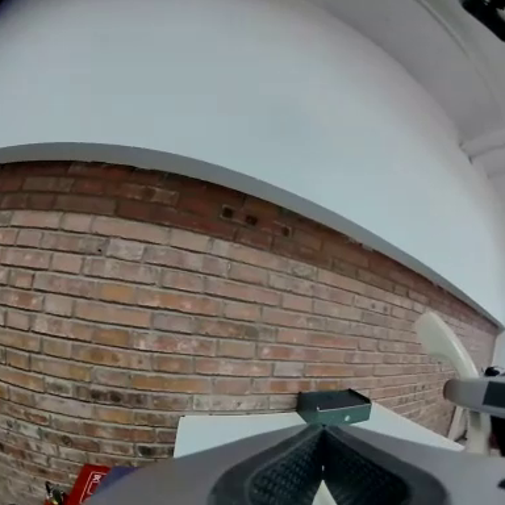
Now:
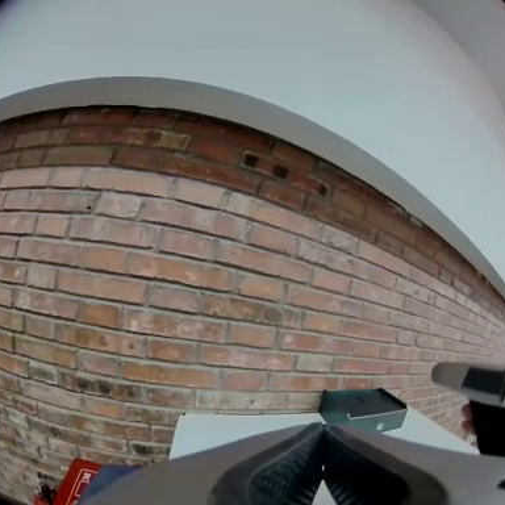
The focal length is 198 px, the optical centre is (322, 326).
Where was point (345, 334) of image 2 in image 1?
[312, 344]
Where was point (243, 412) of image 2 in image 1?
[233, 412]
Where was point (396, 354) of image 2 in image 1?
[360, 359]
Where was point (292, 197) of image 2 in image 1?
[262, 240]
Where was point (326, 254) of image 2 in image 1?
[292, 282]
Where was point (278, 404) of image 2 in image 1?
[261, 405]
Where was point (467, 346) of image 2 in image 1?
[431, 348]
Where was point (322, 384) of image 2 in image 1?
[297, 387]
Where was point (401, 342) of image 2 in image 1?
[364, 348]
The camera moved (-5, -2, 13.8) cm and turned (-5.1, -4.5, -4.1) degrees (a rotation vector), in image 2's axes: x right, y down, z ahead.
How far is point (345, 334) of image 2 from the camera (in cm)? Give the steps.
Match in image 1: (312, 344)
Lens distortion: small
Without the rotation = (312, 344) rotated by (5.1, 4.5, 4.1) degrees = (327, 326)
Shift in x = 327 - 345 = -18 px
Pixels from centre = 327 - 322 = 5 px
Depth = (focal length · move right - pixels from centre · move ahead) / shift = (198 · (-5) - 5 · 13.8) / (-18) = (-990 - 69) / (-18) = -1059 / (-18) = 58.8 cm
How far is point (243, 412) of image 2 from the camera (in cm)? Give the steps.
Match in image 1: (233, 412)
Lens distortion: too large to triangulate
Depth by eye ≈ 48.7 cm
